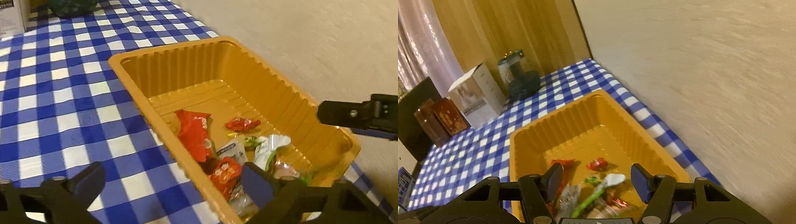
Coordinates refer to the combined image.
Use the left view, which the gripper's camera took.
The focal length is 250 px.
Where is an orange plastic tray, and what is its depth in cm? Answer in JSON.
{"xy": [269, 89], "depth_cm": 34.2}
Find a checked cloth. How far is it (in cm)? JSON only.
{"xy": [13, 100], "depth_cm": 30.9}
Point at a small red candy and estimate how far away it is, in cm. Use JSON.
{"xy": [242, 124], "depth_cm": 31.9}
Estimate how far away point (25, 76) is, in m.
0.35
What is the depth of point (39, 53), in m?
0.40
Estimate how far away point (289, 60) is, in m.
0.40
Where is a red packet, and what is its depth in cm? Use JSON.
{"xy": [194, 132], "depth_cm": 24.4}
